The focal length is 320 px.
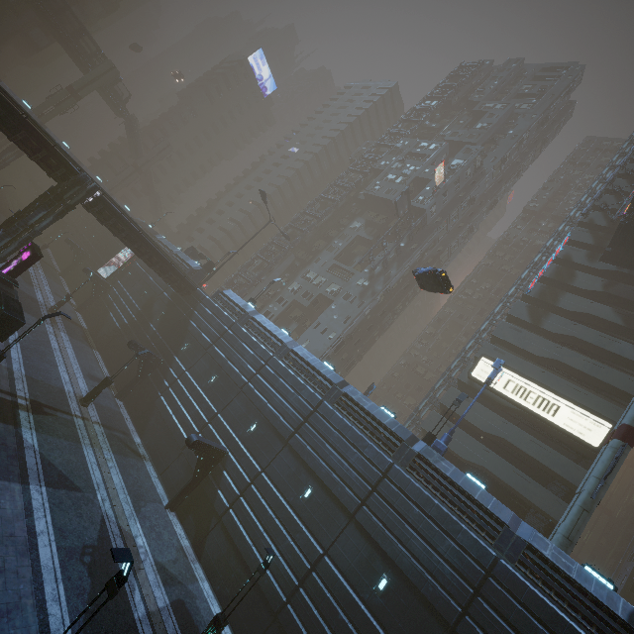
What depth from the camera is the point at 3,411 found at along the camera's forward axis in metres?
16.6

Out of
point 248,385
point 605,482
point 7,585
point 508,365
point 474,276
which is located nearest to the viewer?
point 7,585

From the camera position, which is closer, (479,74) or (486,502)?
(486,502)

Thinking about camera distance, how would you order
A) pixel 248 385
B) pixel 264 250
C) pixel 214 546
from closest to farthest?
pixel 214 546
pixel 248 385
pixel 264 250

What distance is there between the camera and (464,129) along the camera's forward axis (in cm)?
5778

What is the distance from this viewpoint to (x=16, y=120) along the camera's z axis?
66.6 feet

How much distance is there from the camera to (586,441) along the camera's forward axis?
24.8m

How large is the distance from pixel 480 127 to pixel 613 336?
138 feet

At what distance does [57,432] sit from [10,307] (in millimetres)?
7543

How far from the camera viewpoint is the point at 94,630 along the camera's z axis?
1147 centimetres

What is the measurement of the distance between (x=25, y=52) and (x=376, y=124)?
3192 inches

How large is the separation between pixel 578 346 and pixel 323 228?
126 feet

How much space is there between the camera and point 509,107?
2138 inches

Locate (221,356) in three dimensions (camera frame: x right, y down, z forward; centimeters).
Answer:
(-823, 337, 2730)

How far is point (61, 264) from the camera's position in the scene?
50.2 meters

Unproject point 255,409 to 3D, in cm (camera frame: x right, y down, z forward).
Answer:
(-458, 685, 2345)

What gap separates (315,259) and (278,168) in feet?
112

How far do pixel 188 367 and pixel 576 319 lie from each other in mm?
37574

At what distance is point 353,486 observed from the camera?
1816 centimetres

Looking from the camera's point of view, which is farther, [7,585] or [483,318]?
[483,318]

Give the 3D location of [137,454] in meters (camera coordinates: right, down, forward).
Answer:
(-13.20, 10.07, 23.27)

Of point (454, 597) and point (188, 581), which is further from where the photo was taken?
point (188, 581)

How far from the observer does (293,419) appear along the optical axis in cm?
2173
